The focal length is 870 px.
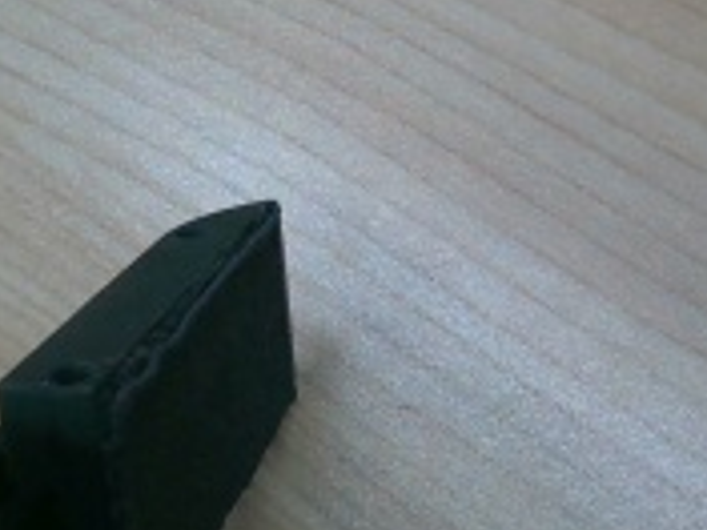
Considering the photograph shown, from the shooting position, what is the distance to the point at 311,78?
0.127 meters

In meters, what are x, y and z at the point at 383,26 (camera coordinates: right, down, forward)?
(0.005, -0.035, 0.129)

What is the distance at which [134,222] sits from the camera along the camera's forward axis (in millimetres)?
123

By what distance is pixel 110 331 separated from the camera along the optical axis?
0.071 metres

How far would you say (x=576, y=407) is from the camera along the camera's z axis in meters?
0.100

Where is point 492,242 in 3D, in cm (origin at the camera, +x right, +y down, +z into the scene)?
(1.8, -0.3, 11.1)

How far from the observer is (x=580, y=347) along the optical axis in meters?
0.103

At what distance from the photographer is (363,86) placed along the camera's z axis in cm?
12.5

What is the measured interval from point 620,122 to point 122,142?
0.069 m

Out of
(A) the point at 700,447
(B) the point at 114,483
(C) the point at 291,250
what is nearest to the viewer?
(B) the point at 114,483

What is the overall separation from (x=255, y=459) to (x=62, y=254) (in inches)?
1.86

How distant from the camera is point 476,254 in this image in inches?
4.36

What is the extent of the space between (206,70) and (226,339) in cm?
6.3

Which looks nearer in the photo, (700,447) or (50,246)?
(700,447)

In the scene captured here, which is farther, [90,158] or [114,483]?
[90,158]

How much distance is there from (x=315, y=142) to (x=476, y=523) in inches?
2.16

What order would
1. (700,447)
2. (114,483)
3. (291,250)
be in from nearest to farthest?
(114,483) → (700,447) → (291,250)

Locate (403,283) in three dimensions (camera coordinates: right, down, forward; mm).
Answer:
(7, 2, 111)

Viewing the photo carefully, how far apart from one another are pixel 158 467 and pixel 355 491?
0.122ft

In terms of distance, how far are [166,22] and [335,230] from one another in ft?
0.149

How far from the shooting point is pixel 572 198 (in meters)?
0.111

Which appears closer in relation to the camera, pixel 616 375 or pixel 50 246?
pixel 616 375

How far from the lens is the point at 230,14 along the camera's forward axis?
0.135 meters
